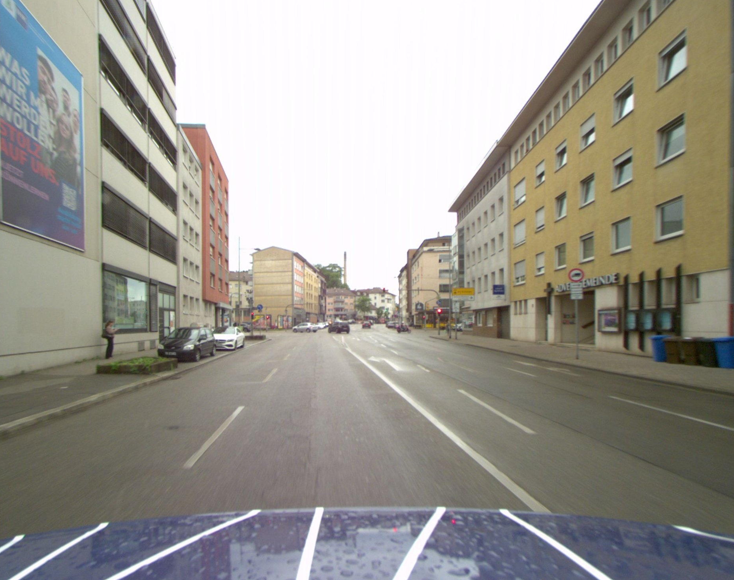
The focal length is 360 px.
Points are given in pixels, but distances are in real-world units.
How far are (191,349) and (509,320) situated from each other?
84.0 ft

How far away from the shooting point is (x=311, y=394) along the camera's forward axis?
809 cm

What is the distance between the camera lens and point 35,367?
9.67 m

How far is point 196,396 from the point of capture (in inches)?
316

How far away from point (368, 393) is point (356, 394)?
0.95 ft

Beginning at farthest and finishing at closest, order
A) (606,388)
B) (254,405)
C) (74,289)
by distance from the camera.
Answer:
(74,289)
(606,388)
(254,405)

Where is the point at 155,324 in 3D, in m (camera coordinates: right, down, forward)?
(-12.55, 2.02, 19.56)

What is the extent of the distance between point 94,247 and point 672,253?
22.3 meters

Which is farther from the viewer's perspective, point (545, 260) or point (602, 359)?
point (545, 260)

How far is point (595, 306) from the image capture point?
2357cm

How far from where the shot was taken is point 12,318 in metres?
8.97

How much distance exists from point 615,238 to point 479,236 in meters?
19.8

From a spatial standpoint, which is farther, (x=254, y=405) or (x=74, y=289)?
(x=74, y=289)

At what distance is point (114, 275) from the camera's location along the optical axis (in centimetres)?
1559

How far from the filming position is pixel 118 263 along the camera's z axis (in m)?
15.4

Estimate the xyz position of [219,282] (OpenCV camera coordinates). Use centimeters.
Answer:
(-1544, -72, 3580)

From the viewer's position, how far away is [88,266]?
42.5ft

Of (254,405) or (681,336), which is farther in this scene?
(681,336)

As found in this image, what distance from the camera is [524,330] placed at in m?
27.5

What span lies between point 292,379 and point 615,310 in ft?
51.0

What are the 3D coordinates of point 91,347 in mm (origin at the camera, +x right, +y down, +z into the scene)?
(-10938, 2232, 12700)

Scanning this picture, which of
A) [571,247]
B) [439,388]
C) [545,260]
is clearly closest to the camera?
[439,388]

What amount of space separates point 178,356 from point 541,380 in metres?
12.7
